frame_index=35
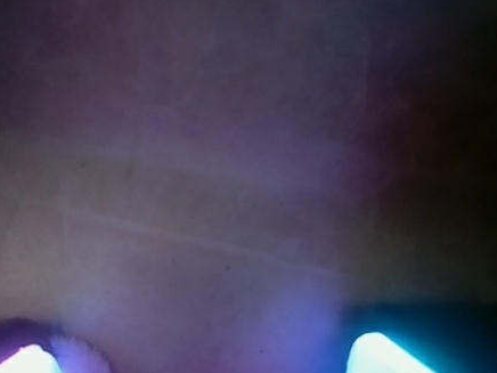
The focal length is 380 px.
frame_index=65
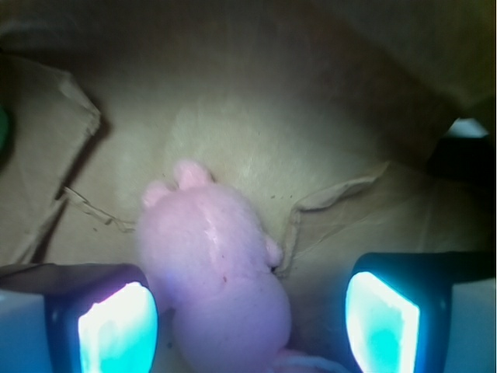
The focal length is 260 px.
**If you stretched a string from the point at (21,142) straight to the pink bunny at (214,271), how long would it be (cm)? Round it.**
12 cm

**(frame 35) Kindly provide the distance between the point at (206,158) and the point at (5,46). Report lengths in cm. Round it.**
5 cm

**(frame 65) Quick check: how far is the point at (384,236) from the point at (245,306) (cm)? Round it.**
6 cm

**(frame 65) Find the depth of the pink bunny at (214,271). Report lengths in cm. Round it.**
7 cm

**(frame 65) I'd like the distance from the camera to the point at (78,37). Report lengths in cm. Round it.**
12 cm

